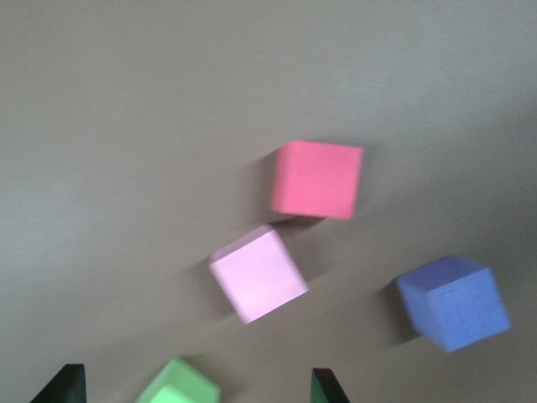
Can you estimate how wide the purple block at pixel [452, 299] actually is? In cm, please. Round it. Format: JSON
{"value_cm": 8}
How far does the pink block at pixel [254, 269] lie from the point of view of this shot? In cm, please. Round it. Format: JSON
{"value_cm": 33}
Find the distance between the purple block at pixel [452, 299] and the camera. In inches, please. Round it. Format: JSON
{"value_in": 13}
